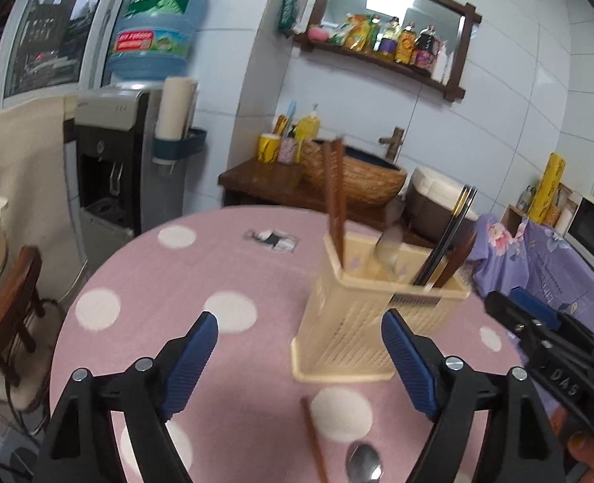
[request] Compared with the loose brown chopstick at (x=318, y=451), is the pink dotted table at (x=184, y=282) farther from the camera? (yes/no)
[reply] yes
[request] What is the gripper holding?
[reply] Nothing, it's empty
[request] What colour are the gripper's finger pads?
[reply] Dark blue
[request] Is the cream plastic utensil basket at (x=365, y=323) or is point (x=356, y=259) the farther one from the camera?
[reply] I think point (x=356, y=259).
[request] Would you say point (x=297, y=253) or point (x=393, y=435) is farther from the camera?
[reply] Probably point (x=297, y=253).
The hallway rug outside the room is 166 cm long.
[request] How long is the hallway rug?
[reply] The hallway rug is 166 cm long.
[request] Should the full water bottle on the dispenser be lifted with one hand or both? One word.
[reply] Both
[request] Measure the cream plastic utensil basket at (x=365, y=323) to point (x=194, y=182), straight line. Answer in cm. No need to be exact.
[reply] approx 82 centimetres
